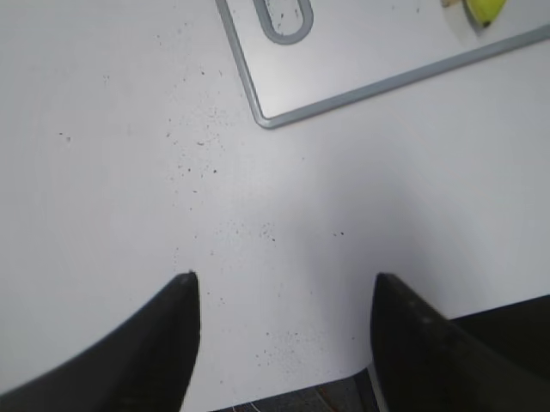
From the jaws, how far left or right is the banana at pixel [484, 16]?
Should be 13.7 centimetres right.

Identify whether the end effector should move up or down in the wrist image to point at the banana at pixel [484, 16].
Looks like up.

Tell me whether the jaws would still fall short of the banana at pixel [484, 16] once pushed 9 centimetres along their axis. True or false?
True

